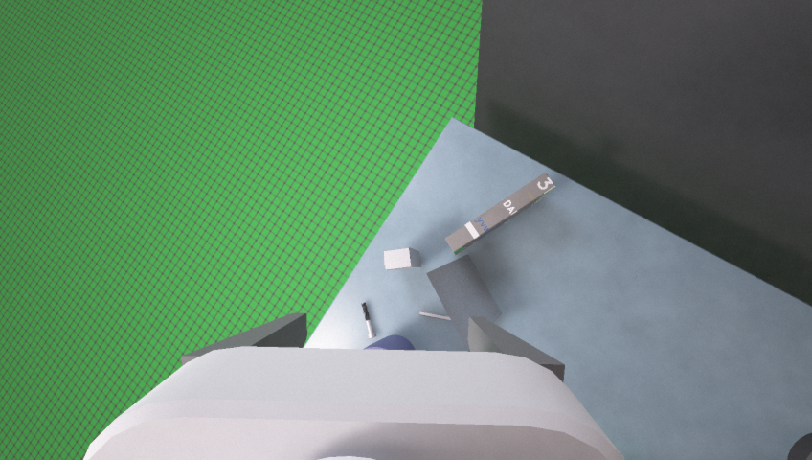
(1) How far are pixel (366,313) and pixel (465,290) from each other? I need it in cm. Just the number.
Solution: 14.8
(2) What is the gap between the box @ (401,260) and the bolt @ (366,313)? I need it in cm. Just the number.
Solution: 6.6
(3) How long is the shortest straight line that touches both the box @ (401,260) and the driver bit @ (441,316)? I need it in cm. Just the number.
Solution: 5.9
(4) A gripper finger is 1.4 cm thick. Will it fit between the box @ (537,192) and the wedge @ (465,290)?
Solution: no
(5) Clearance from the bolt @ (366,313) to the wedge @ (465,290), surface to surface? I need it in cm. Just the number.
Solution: 10.6
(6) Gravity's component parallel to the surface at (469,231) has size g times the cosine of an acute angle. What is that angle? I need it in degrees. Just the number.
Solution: 90
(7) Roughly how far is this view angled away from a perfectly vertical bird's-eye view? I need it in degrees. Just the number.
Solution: 13
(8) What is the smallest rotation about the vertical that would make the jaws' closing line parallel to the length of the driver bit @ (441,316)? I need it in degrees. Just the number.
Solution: 8
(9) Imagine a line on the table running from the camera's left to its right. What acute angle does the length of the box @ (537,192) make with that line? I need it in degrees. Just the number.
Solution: 33
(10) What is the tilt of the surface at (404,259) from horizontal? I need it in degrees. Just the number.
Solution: 1
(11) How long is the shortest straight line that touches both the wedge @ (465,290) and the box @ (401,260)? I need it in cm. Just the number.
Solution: 2.0
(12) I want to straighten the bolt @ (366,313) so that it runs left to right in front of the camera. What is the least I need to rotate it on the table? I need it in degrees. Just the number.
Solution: 73
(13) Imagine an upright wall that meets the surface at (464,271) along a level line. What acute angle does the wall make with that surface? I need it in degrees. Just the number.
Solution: 29
